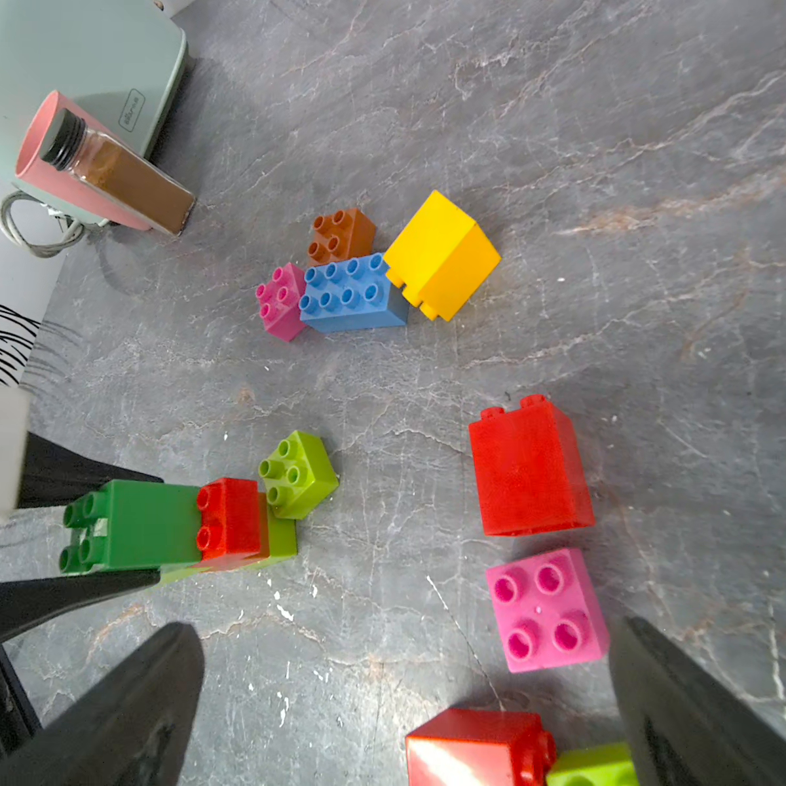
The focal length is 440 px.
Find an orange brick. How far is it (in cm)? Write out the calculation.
Location: (341, 236)
Edges: (312, 241), (375, 229)
Size in the image = sqrt((375 - 312)^2 + (241 - 229)^2) = 64 px
Actual size ≈ 3.8 cm
Distance from the camera = focal length * actual size / size in the image = 440 * 3.8 / 64 = 26.1 cm
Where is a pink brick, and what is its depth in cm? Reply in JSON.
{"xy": [542, 609], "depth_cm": 14.9}
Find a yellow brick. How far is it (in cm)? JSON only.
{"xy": [443, 255], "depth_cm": 19.3}
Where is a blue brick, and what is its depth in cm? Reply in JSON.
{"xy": [354, 292], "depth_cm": 23.1}
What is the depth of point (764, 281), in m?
0.152
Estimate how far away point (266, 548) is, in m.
0.216
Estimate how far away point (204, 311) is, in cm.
35.7
